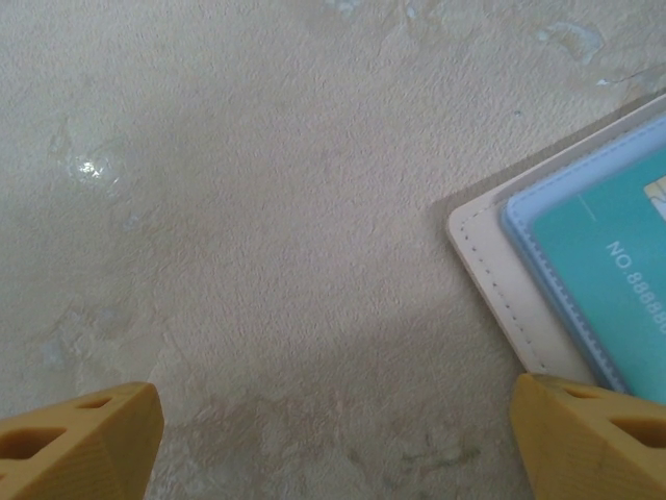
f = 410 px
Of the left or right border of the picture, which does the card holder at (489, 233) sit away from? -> Left
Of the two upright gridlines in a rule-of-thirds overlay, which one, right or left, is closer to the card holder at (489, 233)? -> Right
